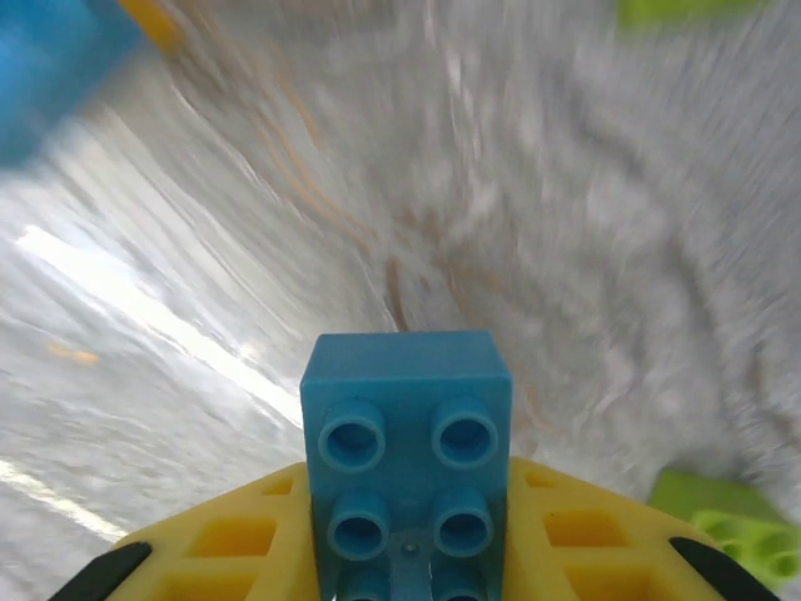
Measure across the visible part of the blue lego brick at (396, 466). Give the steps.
True size ≈ 3.1 cm
Opposite edges: (308, 466), (507, 466)
Size in pixels = 507 − 308 = 199 px
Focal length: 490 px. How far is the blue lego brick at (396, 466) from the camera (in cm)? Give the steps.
Distance = focal length × true size ÷ size in pixels = 490 × 3.1 ÷ 199 = 7.6 cm
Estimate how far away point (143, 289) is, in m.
0.127
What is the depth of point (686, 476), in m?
0.143
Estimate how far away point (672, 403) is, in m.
0.139
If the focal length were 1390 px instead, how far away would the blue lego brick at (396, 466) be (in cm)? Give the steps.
Distance = focal length × true size ÷ size in pixels = 1390 × 3.1 ÷ 199 = 21.7 cm
